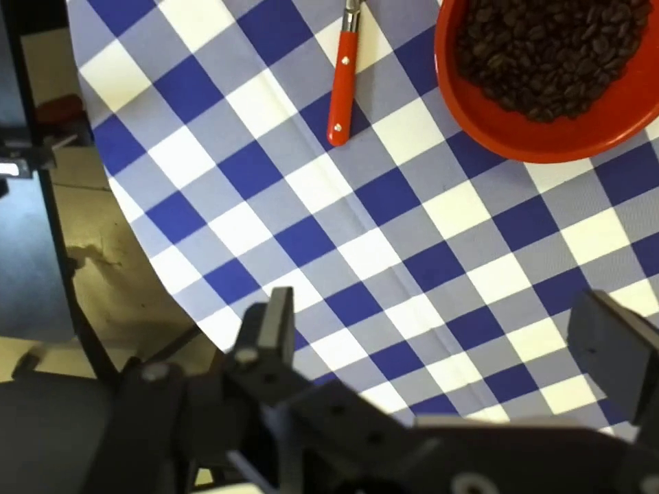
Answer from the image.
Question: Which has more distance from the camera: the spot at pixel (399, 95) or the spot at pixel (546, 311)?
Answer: spot at pixel (546, 311)

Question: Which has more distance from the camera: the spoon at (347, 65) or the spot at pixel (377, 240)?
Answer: spot at pixel (377, 240)

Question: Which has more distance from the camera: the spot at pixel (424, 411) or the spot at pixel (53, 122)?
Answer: spot at pixel (424, 411)

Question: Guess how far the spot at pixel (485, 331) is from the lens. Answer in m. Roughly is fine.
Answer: 0.50

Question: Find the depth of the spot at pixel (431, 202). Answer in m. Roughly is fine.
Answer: 0.44

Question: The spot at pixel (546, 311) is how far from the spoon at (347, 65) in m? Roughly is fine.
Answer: 0.29

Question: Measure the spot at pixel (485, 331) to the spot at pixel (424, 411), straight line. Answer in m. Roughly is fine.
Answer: 0.13

